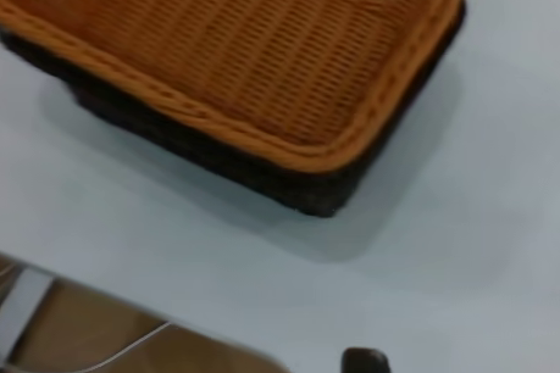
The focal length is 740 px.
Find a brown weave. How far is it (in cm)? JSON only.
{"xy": [275, 23], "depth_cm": 57.4}
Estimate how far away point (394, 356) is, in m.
0.497
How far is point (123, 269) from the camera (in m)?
0.546
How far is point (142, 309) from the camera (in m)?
0.540
